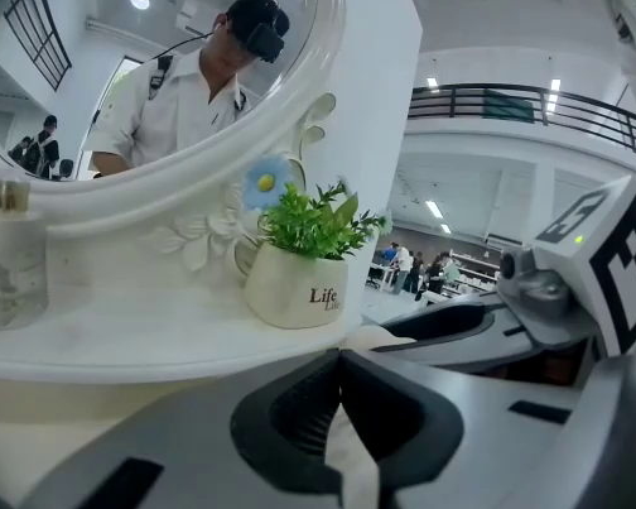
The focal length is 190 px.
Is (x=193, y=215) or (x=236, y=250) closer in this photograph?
(x=193, y=215)

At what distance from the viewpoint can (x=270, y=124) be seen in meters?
0.207

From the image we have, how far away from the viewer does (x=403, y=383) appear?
0.204 ft

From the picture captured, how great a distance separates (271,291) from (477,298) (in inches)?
7.29

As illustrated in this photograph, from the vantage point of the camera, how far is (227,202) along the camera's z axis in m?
0.216

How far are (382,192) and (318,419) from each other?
0.542 m

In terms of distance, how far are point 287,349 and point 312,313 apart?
47 millimetres

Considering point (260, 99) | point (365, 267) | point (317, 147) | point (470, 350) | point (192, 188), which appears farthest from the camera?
point (365, 267)

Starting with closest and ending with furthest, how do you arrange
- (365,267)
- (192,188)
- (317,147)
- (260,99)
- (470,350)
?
(470,350)
(192,188)
(260,99)
(317,147)
(365,267)

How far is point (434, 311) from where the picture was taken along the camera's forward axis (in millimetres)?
137

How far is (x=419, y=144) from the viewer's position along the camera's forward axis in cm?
216.7

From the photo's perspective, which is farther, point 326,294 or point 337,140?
point 337,140

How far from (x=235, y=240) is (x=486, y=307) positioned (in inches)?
10.34

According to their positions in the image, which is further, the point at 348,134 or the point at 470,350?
the point at 348,134

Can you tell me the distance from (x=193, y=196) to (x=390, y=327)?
22.7cm

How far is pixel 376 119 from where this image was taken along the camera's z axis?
1.287 ft

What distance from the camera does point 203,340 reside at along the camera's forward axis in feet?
0.455

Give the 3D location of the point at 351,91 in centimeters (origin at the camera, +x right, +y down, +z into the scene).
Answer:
(5.9, -32.2, 30.4)

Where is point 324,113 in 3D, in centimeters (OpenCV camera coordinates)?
(0.7, -22.6, 26.3)

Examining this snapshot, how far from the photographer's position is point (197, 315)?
6.72 inches

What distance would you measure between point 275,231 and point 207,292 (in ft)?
0.389

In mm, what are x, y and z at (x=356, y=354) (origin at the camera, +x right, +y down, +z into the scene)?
(21, 56, 97)

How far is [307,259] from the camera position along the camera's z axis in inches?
7.34
